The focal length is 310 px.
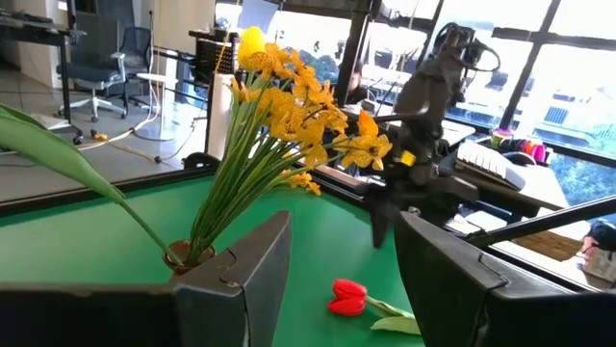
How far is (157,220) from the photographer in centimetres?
48.7

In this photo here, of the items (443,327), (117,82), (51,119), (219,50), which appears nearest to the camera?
(443,327)

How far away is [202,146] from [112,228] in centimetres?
329.8

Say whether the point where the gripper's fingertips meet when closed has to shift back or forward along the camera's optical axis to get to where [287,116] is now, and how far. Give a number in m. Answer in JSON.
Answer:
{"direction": "forward", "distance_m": 0.128}

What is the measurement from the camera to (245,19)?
3349 mm

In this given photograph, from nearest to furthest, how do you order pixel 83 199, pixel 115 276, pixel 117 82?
pixel 115 276, pixel 83 199, pixel 117 82

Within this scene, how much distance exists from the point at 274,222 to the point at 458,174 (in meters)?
0.831

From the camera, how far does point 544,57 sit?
2.495m

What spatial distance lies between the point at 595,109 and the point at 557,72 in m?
0.416

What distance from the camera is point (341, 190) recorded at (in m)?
0.726

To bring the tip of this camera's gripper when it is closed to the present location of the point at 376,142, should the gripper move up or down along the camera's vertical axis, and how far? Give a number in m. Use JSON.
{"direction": "up", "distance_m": 0.046}

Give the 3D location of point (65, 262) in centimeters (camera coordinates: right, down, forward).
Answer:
(-29.0, 10.2, 36.4)

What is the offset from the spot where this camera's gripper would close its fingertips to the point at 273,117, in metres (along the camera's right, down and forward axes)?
(-0.039, -0.065, 0.132)

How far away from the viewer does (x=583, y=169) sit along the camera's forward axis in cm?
259.6

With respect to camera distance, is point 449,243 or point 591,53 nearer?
point 449,243

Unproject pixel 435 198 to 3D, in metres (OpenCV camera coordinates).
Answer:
(0.152, 0.026, 0.381)

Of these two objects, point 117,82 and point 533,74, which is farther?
point 117,82

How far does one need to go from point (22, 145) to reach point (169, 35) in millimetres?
4612

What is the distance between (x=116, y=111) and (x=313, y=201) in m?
4.277

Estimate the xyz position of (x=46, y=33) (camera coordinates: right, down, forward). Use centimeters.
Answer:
(-227.8, -123.2, 265.9)

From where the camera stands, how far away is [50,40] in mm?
2676

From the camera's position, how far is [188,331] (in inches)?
1.50

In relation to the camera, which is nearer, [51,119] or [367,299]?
[367,299]

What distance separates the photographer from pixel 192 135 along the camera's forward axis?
378.8 centimetres

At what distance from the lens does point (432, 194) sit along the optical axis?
0.383m

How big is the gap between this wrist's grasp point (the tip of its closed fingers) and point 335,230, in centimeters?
48.0

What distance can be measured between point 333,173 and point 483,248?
37.9 centimetres
